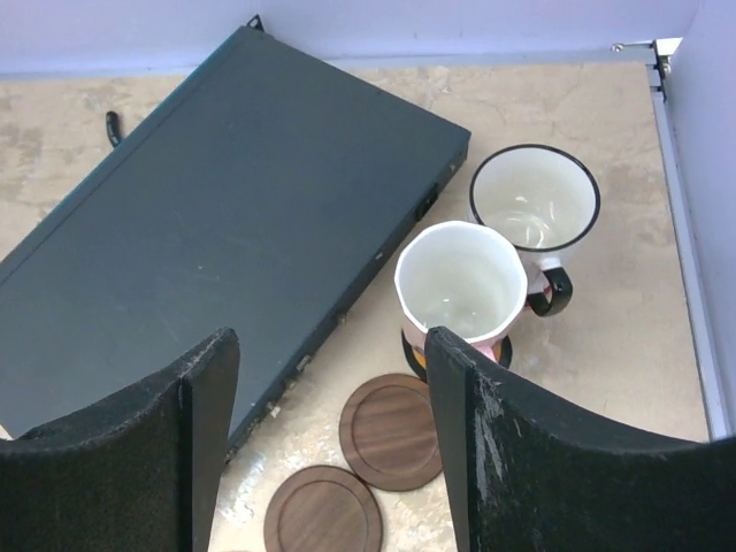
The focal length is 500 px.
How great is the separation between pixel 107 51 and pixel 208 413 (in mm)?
638

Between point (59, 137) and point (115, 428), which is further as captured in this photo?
point (59, 137)

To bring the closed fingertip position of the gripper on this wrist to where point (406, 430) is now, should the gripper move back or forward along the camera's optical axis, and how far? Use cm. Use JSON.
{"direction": "forward", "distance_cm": 24.3}

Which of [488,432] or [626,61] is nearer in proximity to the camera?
[488,432]

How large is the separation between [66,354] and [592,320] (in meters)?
0.439

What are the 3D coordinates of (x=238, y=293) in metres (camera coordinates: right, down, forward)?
(-0.108, 0.015, 0.409)

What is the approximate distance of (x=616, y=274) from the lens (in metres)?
0.436

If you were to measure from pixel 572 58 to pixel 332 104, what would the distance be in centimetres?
27.1

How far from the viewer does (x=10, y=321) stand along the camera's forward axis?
41.9cm

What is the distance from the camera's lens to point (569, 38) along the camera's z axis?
0.551 meters

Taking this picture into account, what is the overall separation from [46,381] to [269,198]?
242mm

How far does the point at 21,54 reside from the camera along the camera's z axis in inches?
23.71

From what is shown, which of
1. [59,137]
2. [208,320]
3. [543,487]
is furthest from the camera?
[59,137]

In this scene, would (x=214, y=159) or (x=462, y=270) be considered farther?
(x=214, y=159)

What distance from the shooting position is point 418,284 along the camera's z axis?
0.350 metres

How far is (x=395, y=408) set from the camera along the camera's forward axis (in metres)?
0.399

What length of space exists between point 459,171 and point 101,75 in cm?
45.4

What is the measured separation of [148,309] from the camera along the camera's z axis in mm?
411

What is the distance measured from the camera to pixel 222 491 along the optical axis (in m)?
0.389

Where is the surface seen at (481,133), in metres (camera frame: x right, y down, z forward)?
(0.112, -0.141, 0.508)

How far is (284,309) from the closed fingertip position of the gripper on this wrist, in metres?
0.257

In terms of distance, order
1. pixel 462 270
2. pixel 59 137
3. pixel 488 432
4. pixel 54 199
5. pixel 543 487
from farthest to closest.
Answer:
pixel 59 137 → pixel 54 199 → pixel 462 270 → pixel 488 432 → pixel 543 487

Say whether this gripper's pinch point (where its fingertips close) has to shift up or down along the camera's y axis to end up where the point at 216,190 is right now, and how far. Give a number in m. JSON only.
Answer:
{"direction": "up", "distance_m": 0.097}

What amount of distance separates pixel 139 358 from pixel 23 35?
464mm

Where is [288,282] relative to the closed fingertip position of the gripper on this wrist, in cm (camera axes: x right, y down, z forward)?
(-5.6, -1.2, 26.1)

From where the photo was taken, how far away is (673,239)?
1.456ft

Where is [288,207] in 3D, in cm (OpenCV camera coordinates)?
(-7.1, -6.0, 43.9)
